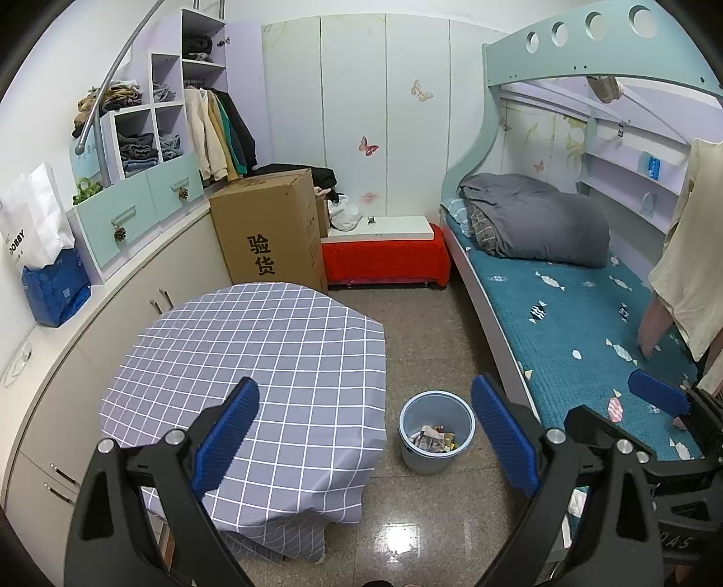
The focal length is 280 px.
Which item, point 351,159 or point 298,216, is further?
point 351,159

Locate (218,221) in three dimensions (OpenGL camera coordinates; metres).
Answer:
(-0.691, 0.379, -1.152)

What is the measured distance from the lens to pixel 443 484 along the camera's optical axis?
2.750 feet

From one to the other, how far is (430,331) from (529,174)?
1340 mm

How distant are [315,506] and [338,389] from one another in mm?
185

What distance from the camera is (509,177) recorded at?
1487 millimetres

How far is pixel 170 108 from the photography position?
835 millimetres

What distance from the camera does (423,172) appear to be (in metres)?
1.662

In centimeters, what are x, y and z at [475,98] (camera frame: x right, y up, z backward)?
(70.6, 129.2, -130.9)

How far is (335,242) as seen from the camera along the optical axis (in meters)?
1.608

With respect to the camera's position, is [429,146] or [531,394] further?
[429,146]

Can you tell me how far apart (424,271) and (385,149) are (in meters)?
0.827

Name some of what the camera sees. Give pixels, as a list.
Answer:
- bin (409, 418)

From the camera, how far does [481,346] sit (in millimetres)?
1381

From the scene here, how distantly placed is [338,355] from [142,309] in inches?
30.37

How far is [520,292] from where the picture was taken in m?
1.040

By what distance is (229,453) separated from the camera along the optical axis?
78 mm

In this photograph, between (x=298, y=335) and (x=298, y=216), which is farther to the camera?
(x=298, y=216)
